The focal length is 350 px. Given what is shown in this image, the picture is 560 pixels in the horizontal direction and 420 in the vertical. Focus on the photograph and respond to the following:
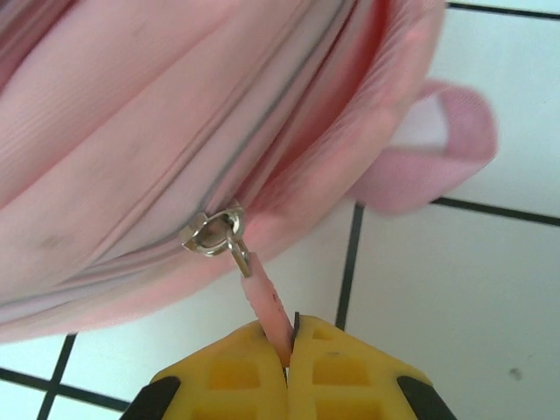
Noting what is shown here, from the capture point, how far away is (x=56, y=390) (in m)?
0.127

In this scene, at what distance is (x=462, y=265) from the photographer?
0.430ft

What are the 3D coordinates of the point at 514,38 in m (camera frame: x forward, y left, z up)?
(0.157, -0.108, 0.081)

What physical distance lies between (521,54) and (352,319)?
0.141 meters

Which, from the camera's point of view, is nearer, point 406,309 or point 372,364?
point 372,364

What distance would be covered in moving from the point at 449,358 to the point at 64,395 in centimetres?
14.1

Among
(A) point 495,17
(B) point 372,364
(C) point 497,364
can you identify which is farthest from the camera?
(A) point 495,17

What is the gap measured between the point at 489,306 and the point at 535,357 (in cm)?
2.2

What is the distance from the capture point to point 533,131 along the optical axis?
0.473 feet

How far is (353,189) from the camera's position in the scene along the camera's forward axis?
5.53 inches

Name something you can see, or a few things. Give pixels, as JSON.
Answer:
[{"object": "silver slider", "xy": [213, 233]}]

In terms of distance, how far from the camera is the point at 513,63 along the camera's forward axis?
154 mm

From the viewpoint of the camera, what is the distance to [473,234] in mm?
134

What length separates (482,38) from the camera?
0.518 feet

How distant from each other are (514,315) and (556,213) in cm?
4.5

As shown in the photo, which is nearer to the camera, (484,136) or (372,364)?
(372,364)

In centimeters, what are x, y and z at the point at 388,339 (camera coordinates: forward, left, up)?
(12.6, -4.0, -4.6)

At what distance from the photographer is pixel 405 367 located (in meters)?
0.066
